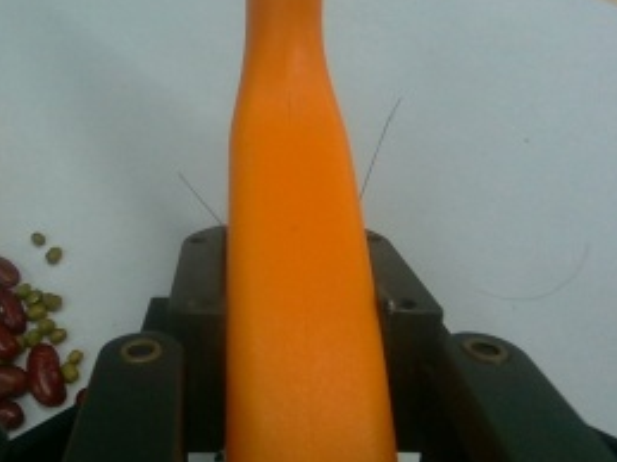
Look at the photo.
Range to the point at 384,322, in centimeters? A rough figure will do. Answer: Close to 8cm.
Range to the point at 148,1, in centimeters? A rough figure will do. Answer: Close to 21cm.
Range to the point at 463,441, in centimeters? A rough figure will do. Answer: Close to 6cm.
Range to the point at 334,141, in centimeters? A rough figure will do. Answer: Close to 10cm.
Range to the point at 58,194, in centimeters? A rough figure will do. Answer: Close to 16cm.
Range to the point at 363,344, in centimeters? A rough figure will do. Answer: Close to 8cm.
